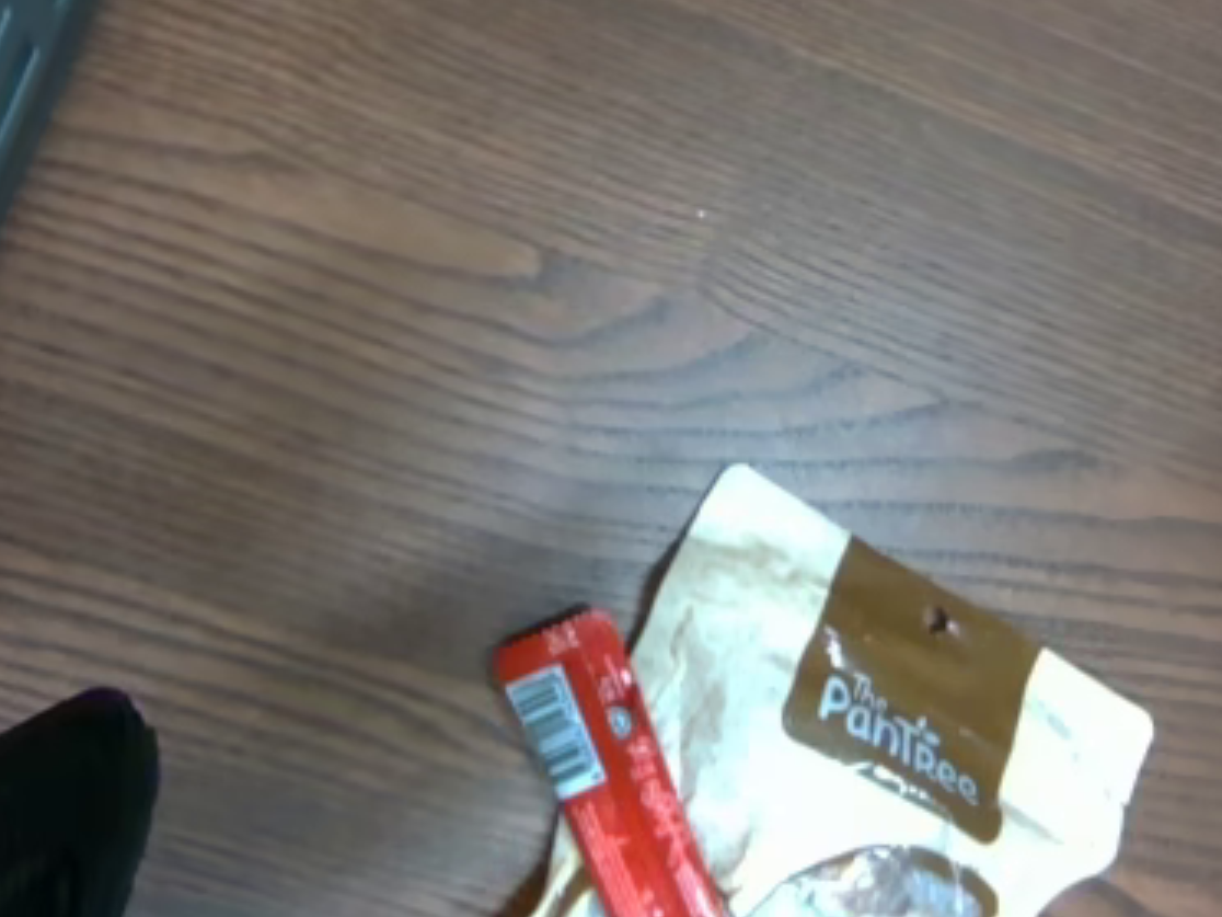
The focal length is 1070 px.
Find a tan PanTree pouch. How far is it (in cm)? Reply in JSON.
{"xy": [905, 760], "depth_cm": 29.2}
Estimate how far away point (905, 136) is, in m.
0.344
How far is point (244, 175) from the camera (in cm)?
29.9
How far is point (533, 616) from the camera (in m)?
0.300
